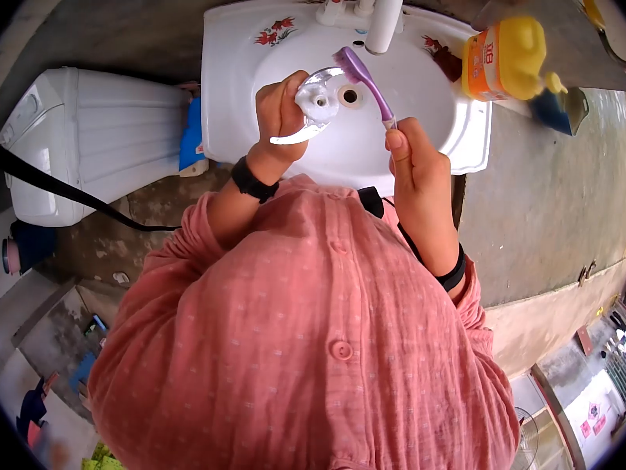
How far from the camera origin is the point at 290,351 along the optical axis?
153 mm

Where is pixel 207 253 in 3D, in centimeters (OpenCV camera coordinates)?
(-12.5, 2.4, 26.7)

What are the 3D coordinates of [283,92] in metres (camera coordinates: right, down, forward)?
(-0.025, -0.116, 0.172)

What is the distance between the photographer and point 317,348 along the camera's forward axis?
0.157 m

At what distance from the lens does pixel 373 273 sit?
203mm

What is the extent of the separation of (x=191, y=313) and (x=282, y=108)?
0.179 meters

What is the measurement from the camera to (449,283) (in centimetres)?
22.6

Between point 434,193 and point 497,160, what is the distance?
127.2cm

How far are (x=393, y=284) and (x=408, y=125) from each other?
13.6 centimetres

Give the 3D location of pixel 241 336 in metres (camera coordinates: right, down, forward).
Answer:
(-0.049, 0.069, 0.149)

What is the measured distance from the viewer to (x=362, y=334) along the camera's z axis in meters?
0.165

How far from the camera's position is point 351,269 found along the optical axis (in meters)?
0.198

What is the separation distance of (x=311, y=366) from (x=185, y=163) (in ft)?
3.057

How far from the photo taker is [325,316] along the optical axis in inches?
6.79

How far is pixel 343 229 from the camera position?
0.244m

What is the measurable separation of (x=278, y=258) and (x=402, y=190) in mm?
120

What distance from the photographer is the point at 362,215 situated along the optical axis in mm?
253
